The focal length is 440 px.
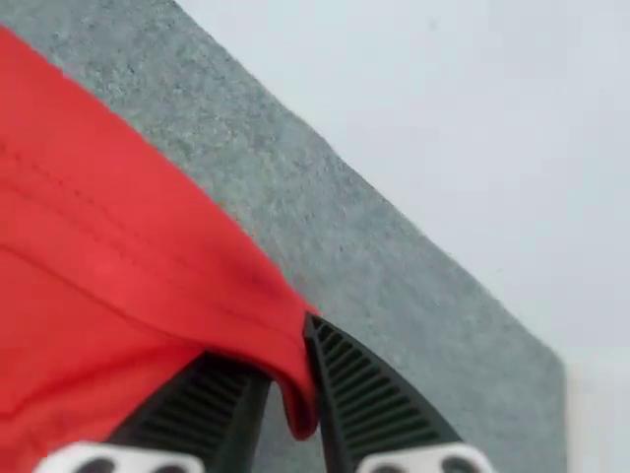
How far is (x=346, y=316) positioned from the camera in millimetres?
326

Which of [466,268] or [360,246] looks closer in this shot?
[360,246]

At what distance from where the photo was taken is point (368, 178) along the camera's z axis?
38.8 cm

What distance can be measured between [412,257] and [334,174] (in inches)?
4.14

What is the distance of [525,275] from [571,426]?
187 mm

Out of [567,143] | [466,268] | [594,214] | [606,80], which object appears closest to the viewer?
[606,80]

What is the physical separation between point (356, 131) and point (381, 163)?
36mm

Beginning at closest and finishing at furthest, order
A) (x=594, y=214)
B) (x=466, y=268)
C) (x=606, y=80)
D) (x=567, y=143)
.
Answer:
(x=606, y=80)
(x=567, y=143)
(x=594, y=214)
(x=466, y=268)

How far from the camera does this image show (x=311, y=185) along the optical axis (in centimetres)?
34.5

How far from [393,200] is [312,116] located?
0.345 feet

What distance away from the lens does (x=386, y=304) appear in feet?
1.172

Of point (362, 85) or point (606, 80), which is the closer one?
point (606, 80)

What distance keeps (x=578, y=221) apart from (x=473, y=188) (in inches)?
3.60

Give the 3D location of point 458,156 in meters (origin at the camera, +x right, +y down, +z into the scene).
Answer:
(0.104, -0.064, 0.355)

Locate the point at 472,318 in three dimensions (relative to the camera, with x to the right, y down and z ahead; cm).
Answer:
(14.0, 7.9, 43.0)

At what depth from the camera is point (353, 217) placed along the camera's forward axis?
364mm

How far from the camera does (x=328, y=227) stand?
13.47 inches

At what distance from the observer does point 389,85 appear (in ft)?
1.055

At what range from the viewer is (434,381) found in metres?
0.370

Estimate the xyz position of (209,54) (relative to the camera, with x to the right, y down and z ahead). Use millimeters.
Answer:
(-84, -130, 319)

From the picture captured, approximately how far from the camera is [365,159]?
1.229ft

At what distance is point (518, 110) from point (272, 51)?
0.180m
